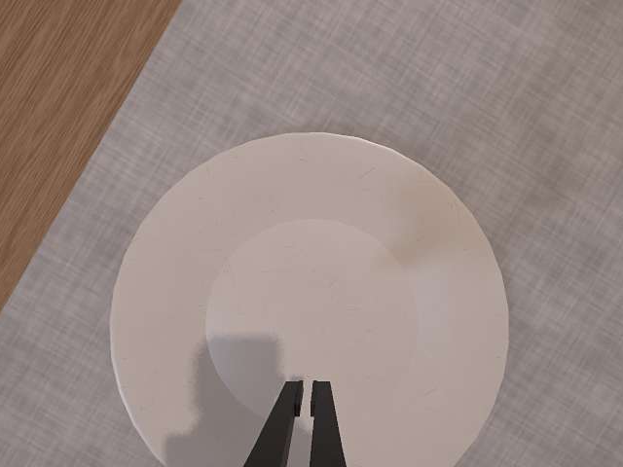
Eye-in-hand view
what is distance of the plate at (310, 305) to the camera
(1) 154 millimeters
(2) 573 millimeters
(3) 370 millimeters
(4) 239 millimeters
4
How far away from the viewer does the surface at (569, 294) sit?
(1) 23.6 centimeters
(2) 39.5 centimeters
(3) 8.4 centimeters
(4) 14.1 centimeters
1
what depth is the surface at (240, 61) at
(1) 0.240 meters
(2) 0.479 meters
1
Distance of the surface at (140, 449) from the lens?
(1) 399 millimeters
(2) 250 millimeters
2
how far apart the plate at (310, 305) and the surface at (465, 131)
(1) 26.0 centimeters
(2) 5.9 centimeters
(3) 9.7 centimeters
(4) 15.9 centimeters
4
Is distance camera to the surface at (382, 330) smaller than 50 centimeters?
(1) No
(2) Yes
2
